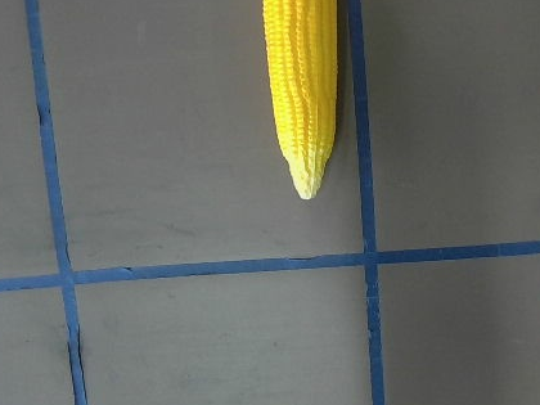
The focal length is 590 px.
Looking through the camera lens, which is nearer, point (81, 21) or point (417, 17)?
point (417, 17)

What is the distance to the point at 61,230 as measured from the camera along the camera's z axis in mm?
480

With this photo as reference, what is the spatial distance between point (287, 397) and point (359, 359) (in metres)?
0.07

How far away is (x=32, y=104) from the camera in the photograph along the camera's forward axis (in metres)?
0.47

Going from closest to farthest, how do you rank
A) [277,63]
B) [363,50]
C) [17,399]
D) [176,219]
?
[277,63] < [363,50] < [176,219] < [17,399]

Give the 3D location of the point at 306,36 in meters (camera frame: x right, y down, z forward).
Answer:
(0.025, -0.111, 0.400)

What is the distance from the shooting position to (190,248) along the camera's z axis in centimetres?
46.9

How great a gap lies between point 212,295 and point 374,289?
0.417 ft

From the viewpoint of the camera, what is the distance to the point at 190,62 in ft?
1.49

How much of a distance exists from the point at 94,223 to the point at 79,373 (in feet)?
0.41

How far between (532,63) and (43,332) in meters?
0.43

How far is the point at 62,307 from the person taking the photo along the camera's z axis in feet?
1.60

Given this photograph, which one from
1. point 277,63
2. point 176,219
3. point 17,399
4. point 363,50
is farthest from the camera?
point 17,399

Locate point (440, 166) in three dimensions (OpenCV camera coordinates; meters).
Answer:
(0.128, -0.027, 0.440)

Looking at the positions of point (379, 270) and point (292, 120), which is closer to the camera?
point (292, 120)

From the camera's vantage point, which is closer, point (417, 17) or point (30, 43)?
point (417, 17)

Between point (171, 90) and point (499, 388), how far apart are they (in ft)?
1.13

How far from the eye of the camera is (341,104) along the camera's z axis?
0.45 m

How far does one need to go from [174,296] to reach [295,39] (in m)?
0.22

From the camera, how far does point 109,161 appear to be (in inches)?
18.48

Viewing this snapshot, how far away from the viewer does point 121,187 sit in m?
0.47

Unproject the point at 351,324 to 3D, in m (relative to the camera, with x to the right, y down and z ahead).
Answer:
(0.064, 0.096, 0.460)

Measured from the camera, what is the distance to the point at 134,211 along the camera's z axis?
471 mm
